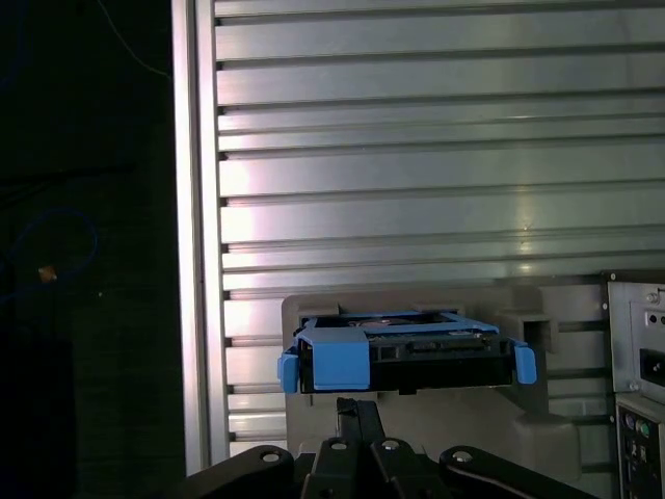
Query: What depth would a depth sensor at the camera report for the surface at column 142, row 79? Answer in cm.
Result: about 118.4 cm
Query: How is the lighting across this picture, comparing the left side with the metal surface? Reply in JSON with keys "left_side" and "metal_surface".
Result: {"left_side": "very dark", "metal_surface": "brightly lit, with shiny reflections"}
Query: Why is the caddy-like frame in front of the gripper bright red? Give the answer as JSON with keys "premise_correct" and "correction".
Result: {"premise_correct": false, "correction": "The frame in front of the gripper is blue, not red."}
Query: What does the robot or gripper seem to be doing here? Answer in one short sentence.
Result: It seems to be handling a computer drive in a blue caddy.
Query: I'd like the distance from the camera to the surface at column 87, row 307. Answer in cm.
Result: about 115.9 cm
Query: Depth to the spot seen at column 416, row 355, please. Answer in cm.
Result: about 19.3 cm
